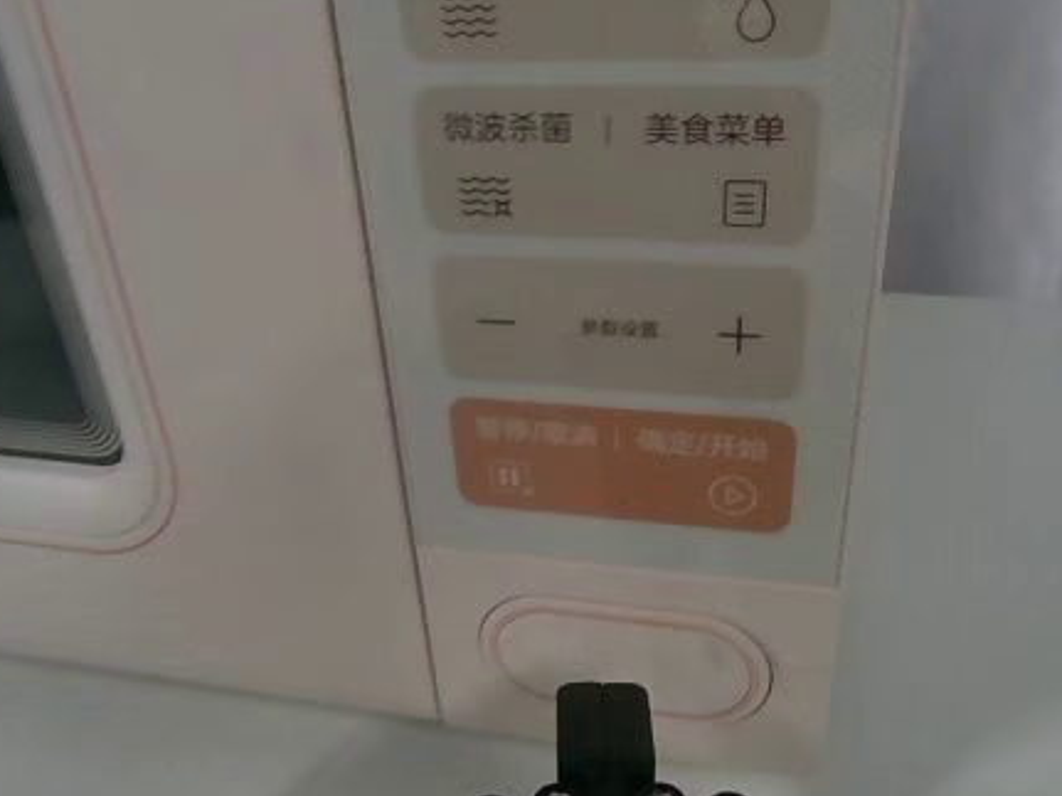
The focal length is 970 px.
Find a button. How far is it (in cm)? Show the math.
Position in the image: (698, 664)
Opposite edges: (482, 643), (769, 676)
Apparent size = √((769 − 482)² + (676 − 643)²) = 289 px
Real size ≈ 5.7 cm
Distance from the camera = focal length × real size / apparent size = 970 × 5.7 / 289 = 19.1 cm
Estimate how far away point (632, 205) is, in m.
0.145
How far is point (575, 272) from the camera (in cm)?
15.2
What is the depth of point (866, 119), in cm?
13.2
